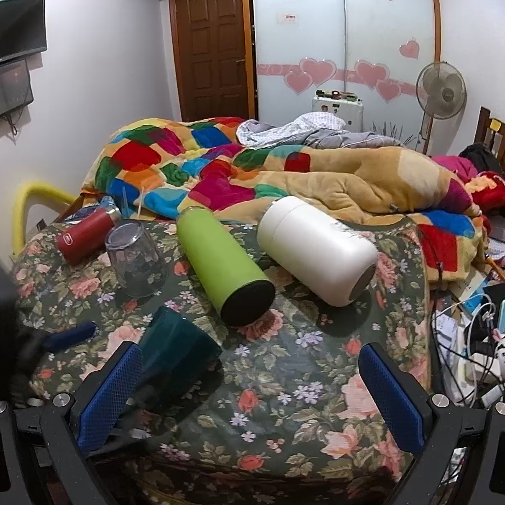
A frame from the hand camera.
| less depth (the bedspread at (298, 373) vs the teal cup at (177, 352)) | The teal cup. |
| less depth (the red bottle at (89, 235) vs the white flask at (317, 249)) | The white flask. |
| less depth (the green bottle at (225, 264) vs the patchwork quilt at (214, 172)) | The green bottle. |
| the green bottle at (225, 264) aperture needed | 6.1cm. |
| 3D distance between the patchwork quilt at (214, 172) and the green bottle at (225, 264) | 48.6cm. |
